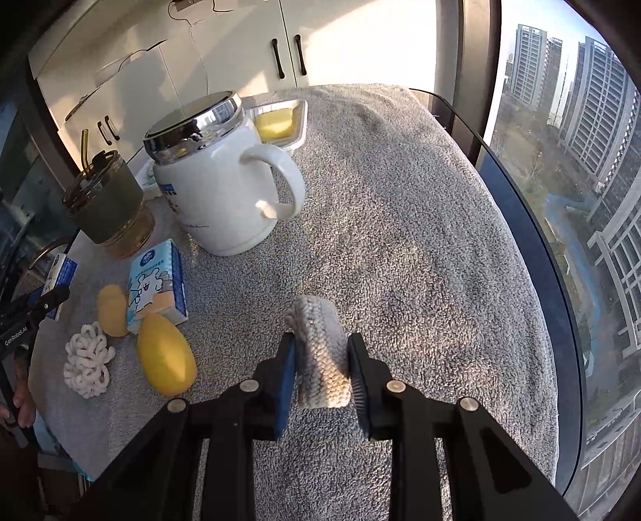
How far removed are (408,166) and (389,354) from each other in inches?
8.08

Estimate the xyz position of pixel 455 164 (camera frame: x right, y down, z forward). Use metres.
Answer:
(0.160, -0.136, 0.240)

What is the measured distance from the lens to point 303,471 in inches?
4.36

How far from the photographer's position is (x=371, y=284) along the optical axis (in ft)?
0.56

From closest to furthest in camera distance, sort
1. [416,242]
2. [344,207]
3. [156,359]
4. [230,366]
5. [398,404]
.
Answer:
[398,404]
[156,359]
[230,366]
[416,242]
[344,207]

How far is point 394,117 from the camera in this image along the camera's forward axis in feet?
1.04

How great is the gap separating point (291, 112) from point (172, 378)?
36.6 centimetres

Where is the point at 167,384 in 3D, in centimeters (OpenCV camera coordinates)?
(-9.4, 6.5, 11.9)

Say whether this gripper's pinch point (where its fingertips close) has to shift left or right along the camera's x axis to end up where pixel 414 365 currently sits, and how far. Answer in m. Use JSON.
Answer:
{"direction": "right", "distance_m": 0.057}

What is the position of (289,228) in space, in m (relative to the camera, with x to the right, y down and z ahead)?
(-0.028, -0.043, 0.207)

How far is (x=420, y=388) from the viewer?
0.13 metres

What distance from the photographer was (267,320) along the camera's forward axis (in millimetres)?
166

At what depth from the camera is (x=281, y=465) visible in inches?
4.53

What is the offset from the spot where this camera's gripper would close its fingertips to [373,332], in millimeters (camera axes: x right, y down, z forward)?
(32, -2, 24)

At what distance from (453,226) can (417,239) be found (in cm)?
4.3

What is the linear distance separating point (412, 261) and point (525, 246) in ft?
0.43

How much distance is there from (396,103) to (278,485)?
53.6cm

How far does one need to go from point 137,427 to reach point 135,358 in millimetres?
60

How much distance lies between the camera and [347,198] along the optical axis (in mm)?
222

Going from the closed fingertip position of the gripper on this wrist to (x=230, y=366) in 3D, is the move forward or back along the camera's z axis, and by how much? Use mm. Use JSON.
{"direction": "forward", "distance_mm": 22}

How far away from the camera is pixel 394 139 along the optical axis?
0.28m

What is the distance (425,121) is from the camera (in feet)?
1.01

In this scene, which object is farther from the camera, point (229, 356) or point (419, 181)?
point (419, 181)

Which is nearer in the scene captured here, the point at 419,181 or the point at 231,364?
the point at 231,364

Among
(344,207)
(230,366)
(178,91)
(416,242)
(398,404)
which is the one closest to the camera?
(398,404)

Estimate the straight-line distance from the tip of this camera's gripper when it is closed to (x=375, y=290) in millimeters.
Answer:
61
